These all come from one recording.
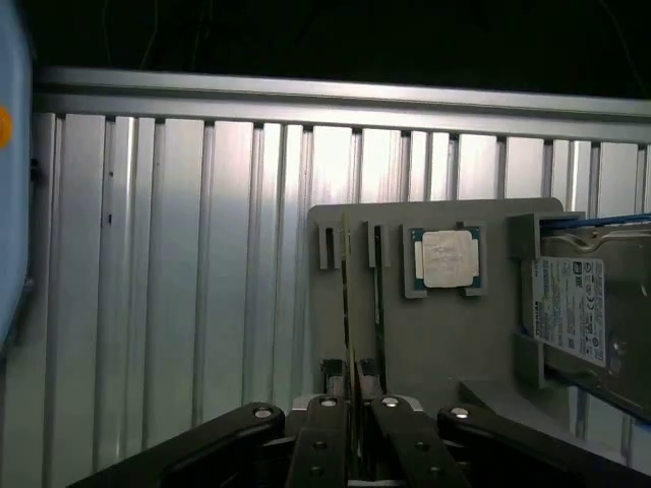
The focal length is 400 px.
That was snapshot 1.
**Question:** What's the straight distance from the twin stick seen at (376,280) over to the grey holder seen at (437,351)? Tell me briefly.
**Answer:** I get 0.076 m.

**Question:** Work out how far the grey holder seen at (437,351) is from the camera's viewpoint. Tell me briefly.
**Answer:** 0.317 m, roughly.

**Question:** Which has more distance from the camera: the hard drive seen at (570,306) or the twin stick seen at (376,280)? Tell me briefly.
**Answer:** The farther one is the twin stick.

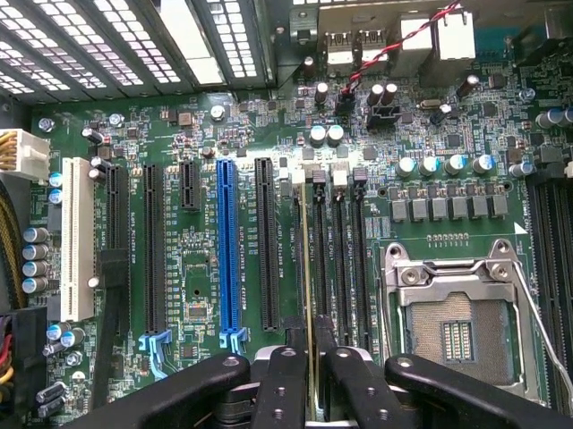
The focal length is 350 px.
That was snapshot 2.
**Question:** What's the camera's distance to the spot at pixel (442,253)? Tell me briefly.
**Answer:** 0.186 m or so.

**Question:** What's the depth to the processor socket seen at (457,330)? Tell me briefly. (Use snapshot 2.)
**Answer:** I'd estimate 0.181 m.

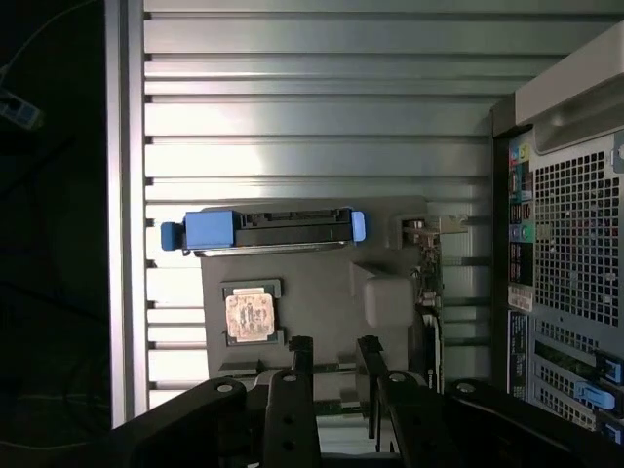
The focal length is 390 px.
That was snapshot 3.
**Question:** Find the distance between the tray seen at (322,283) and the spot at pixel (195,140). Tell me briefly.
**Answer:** Approximately 0.182 m.

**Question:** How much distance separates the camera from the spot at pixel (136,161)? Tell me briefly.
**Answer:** Looks like 0.366 m.

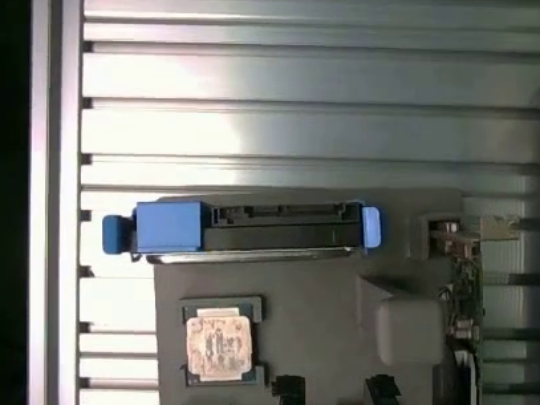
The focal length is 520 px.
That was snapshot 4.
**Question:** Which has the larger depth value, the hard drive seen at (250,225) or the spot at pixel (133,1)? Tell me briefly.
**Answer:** The spot at pixel (133,1) is deeper.

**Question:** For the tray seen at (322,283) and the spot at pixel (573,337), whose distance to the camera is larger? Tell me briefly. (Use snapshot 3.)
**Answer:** the tray seen at (322,283)

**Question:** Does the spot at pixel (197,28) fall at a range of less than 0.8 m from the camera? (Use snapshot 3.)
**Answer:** Yes

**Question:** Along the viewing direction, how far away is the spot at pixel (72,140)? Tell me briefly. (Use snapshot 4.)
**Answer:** About 0.379 m.

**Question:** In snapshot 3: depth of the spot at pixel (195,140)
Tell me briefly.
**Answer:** Approximately 0.367 m.

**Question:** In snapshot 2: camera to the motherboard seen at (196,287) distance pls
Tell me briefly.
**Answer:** The depth is 0.191 m.

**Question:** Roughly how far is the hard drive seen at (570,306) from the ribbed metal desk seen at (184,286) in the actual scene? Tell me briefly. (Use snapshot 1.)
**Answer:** Roughly 0.276 m.

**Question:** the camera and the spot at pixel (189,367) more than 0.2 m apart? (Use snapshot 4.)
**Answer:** Yes

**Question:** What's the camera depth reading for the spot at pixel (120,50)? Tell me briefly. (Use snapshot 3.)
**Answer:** Somewhere near 0.362 m.

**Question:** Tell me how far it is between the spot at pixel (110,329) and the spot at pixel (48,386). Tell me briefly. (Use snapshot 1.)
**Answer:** Close to 0.066 m.

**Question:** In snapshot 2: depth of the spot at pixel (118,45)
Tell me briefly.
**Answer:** Maybe 0.154 m.

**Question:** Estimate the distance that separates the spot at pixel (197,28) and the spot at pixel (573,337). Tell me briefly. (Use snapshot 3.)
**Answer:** The distance is about 0.413 m.

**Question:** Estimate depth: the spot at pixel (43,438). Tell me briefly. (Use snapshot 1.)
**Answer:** It's 0.312 m away.

